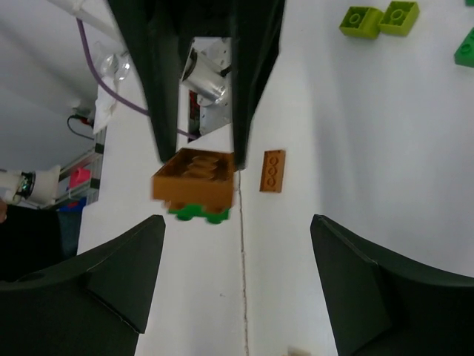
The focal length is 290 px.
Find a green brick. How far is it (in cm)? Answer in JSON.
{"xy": [361, 20], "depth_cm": 38.0}
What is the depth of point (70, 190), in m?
0.902
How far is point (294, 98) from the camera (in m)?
0.446
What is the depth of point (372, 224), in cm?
33.2
